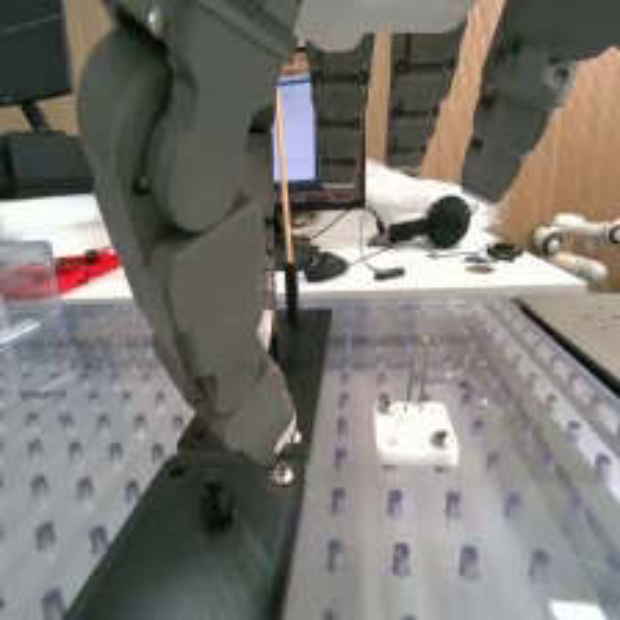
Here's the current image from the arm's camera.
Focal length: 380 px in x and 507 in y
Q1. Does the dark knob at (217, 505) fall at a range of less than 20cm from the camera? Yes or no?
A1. yes

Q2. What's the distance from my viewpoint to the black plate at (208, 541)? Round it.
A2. 14cm

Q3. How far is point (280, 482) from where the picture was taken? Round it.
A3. 16cm

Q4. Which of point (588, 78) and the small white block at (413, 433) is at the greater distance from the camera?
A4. point (588, 78)

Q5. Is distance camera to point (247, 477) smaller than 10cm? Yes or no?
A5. no

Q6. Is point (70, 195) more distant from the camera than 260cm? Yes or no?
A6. no

